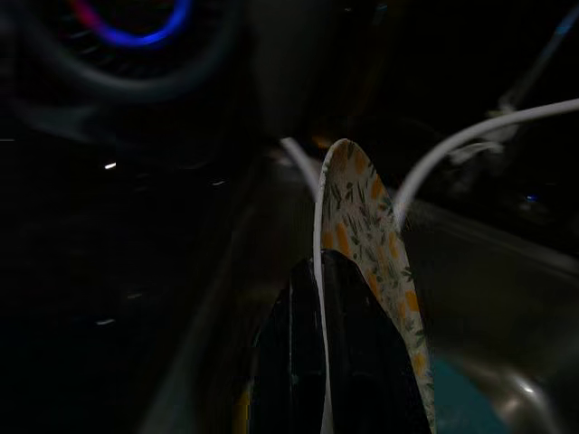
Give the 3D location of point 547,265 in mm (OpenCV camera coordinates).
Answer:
(302, 65, 431)

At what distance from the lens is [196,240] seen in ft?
0.766

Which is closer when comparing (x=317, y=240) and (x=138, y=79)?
(x=317, y=240)

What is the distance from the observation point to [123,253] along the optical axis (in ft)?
0.644

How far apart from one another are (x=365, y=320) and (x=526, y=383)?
0.518 metres

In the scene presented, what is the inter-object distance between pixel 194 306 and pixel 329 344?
14.9 cm

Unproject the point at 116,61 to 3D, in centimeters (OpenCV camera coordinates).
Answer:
(-12.0, -10.2, 25.2)

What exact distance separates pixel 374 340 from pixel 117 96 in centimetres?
24.9

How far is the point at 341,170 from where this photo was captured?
0.178 m

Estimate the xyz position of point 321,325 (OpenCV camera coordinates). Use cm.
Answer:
(0.6, 2.4, 7.6)

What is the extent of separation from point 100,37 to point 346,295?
257mm

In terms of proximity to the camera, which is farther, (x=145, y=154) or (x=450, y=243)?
(x=450, y=243)

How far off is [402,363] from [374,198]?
0.151m

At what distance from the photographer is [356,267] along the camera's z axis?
0.322 ft

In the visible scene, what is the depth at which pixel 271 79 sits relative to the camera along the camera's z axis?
1.127 feet

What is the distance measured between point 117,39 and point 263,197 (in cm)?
19.6

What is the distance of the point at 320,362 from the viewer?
0.067m

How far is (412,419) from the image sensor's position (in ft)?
0.205

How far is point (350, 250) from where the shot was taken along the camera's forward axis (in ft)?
0.608

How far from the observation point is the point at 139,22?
24.9cm

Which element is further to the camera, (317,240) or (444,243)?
(444,243)

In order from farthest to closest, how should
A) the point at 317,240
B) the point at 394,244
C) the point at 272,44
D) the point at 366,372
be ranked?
1. the point at 272,44
2. the point at 394,244
3. the point at 317,240
4. the point at 366,372

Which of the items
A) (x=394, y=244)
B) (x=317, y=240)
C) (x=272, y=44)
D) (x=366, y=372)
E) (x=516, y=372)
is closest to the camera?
(x=366, y=372)
